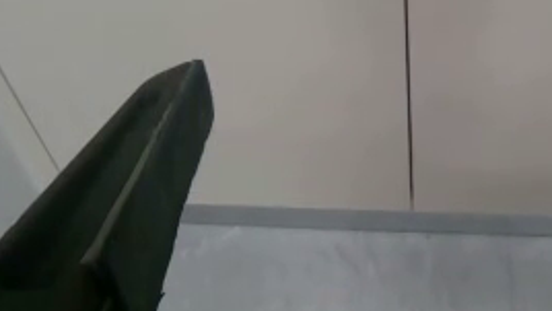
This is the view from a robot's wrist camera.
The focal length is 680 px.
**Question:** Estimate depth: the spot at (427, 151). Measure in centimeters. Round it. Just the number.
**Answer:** 69

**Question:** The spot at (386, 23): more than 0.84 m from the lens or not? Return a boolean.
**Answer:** false

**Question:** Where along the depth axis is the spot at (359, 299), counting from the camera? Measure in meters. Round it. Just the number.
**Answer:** 0.84

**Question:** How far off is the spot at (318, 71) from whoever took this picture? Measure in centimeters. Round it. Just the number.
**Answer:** 63

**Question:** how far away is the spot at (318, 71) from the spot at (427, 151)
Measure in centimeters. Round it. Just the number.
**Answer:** 15

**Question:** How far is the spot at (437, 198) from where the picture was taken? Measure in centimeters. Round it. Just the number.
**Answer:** 75

